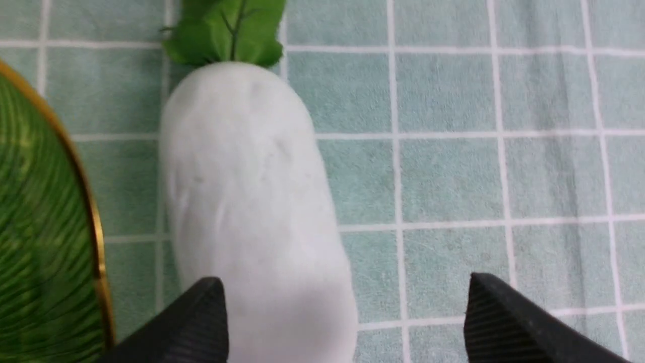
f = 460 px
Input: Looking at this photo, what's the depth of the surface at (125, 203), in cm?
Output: 17.6
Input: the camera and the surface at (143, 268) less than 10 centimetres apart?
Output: No
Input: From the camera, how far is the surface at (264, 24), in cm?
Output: 17.0
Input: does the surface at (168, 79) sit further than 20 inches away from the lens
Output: No
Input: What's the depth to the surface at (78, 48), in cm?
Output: 18.2
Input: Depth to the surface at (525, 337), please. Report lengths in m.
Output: 0.087
